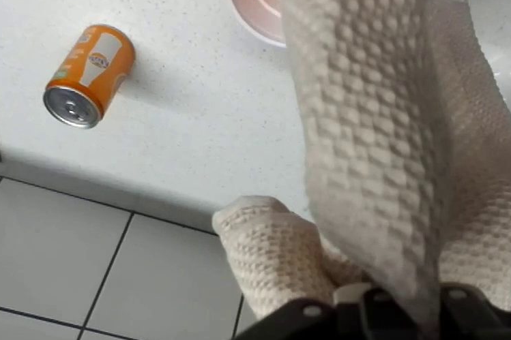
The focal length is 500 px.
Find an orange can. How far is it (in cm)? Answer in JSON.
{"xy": [82, 85], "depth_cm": 48.0}
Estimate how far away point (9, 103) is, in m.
0.660
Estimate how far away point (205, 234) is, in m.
0.828
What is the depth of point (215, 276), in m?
0.790
